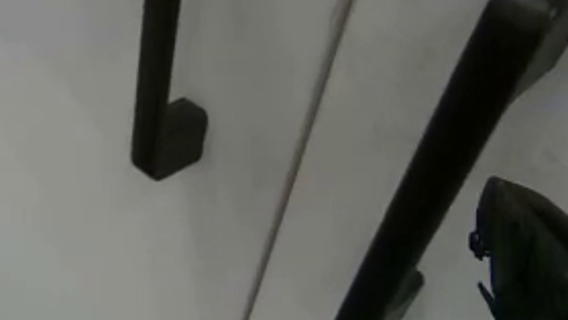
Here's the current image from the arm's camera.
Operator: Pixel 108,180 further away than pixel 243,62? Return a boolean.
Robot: true
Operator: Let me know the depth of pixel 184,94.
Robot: about 0.177 metres
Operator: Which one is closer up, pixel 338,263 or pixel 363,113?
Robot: pixel 363,113
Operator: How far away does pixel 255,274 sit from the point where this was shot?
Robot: about 0.188 metres
